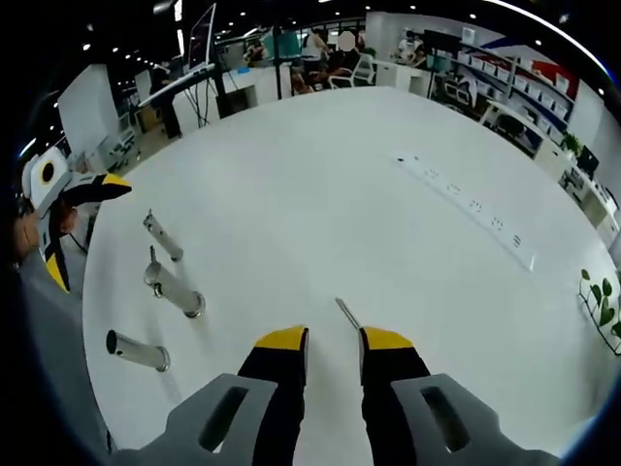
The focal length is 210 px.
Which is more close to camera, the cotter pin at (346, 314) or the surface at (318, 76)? I'd say the cotter pin at (346, 314).
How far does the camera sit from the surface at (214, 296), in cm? 16.5 cm, roughly.
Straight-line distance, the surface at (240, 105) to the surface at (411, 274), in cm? I get 239.2 cm.
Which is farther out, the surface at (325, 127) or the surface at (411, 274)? The surface at (325, 127), by depth.
